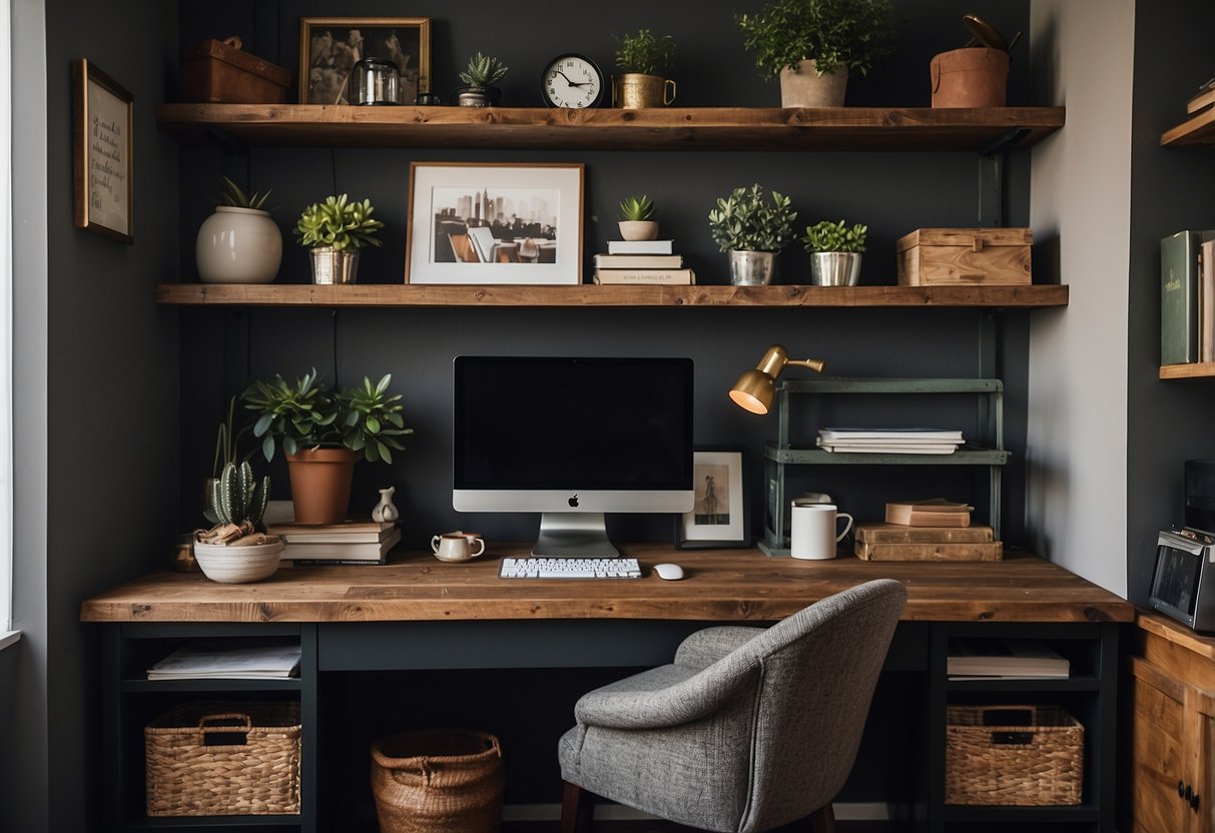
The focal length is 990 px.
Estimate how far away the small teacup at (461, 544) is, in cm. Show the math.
Opposite edges: (432, 551), (484, 542)
True size ≈ 13.8 cm
Size in pixels = √((484 − 432)² + (551 − 542)²) = 53 px
Depth = focal length × true size ÷ size in pixels = 990 × 13.8 ÷ 53 = 257.8 cm
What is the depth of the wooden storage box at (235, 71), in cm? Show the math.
Opposite edges: (181, 71), (290, 76)
True size ≈ 28.1 cm
Size in pixels = √((290 − 181)² + (76 − 71)²) = 109 px
Depth = focal length × true size ÷ size in pixels = 990 × 28.1 ÷ 109 = 255.2 cm
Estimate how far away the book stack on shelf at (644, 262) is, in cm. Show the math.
Opposite edges: (593, 270), (692, 271)
True size ≈ 25.8 cm
Size in pixels = √((692 − 593)² + (271 − 270)²) = 99 px
Depth = focal length × true size ÷ size in pixels = 990 × 25.8 ÷ 99 = 258.0 cm
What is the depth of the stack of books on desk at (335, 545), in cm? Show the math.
Opposite edges: (268, 531), (401, 531)
True size ≈ 33.4 cm
Size in pixels = 401 − 268 = 133 px
Depth = focal length × true size ÷ size in pixels = 990 × 33.4 ÷ 133 = 248.6 cm
